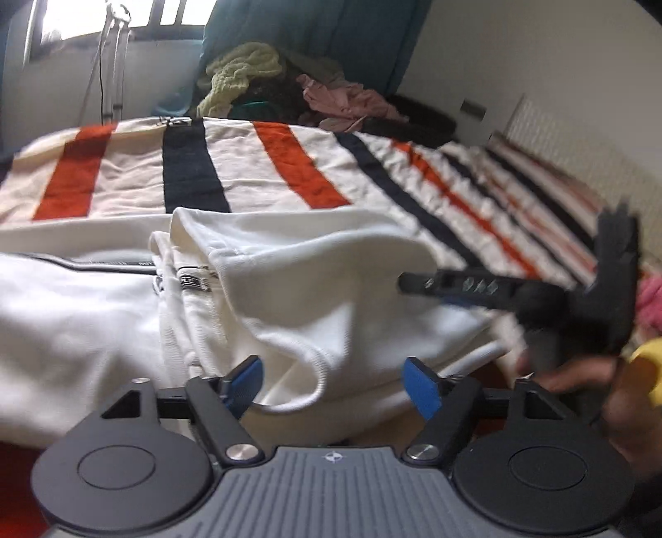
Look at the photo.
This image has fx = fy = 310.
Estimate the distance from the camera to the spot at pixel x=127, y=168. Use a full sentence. The spot at pixel x=127, y=168 lies at roughly 0.410 metres from the camera.
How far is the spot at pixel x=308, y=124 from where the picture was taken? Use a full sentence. The depth at the spot at pixel x=308, y=124 is 1.283 metres.
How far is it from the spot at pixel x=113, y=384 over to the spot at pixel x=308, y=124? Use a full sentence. The spot at pixel x=308, y=124 lies at a distance from the spot at pixel x=113, y=384 of about 1.405 metres.
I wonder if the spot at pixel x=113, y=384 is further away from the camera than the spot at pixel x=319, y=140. No
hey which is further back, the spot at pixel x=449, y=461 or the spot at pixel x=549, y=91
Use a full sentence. From the camera's viewpoint, the farther of the spot at pixel x=449, y=461 and the spot at pixel x=549, y=91 is the spot at pixel x=549, y=91.
